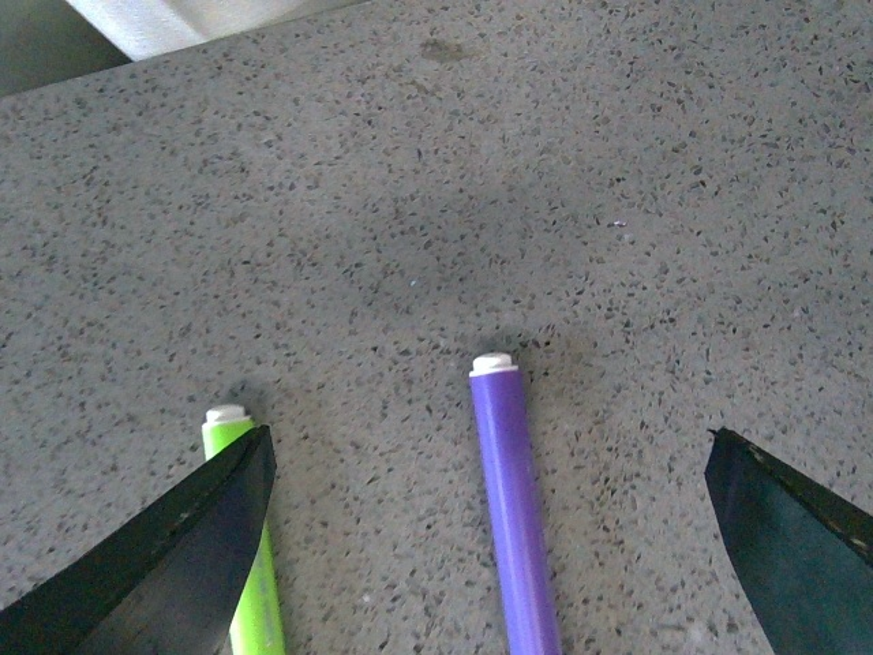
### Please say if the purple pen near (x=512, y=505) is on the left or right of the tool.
right

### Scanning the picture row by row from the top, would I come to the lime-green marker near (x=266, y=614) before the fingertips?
no

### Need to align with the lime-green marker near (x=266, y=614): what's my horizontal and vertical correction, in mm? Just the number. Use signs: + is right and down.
-60, 86

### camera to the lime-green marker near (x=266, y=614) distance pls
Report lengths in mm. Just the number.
164

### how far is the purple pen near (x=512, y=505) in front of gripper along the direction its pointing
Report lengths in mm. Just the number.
34

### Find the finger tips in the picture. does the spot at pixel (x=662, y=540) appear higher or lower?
lower

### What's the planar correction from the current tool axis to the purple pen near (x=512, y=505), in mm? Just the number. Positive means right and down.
13, 51

